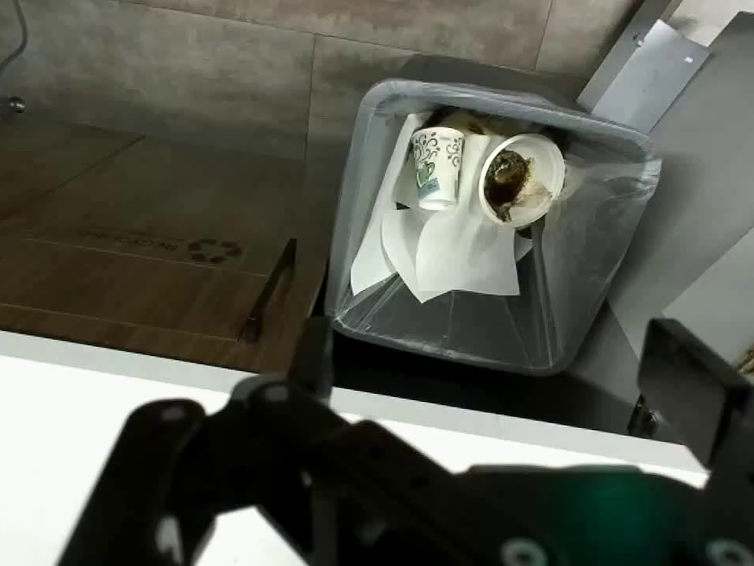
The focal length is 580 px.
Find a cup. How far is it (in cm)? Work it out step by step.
Position in the image: (437, 142)
Edges: (437, 126), (437, 210)
Apparent size = 210 − 126 = 84 px
Actual size ≈ 12.3 cm
Depth = focal length × actual size / apparent size = 580 × 12.3 / 84 = 84.9 cm
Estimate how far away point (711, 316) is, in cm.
67.1
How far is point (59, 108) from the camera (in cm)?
138.5
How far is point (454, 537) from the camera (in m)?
0.071
